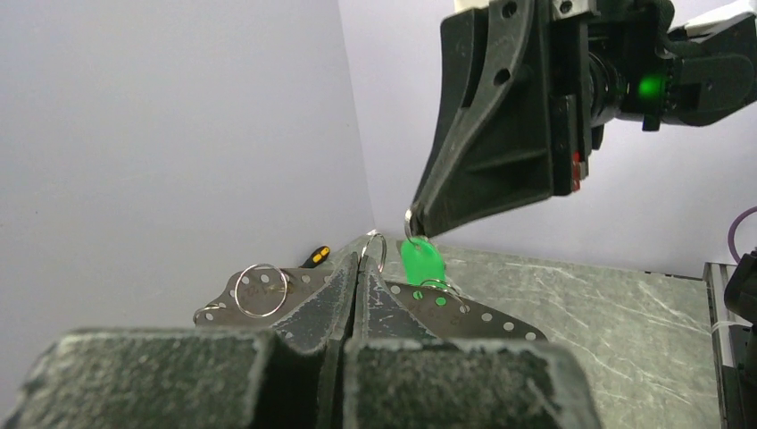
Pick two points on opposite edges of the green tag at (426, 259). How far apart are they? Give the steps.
True size ~ 1.7 cm
Edge pixels: (402, 264), (441, 256)
Size in the image = sqrt((441 - 402)**2 + (264 - 256)**2) = 40 px
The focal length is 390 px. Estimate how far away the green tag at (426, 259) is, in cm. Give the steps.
Depth = focal length * true size / size in the image = 390 * 1.7 / 40 = 16.6 cm
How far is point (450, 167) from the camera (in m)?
0.170
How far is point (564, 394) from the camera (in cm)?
3.1
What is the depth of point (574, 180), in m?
0.195
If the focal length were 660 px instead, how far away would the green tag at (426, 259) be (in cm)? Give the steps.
Depth = focal length * true size / size in the image = 660 * 1.7 / 40 = 28.1 cm
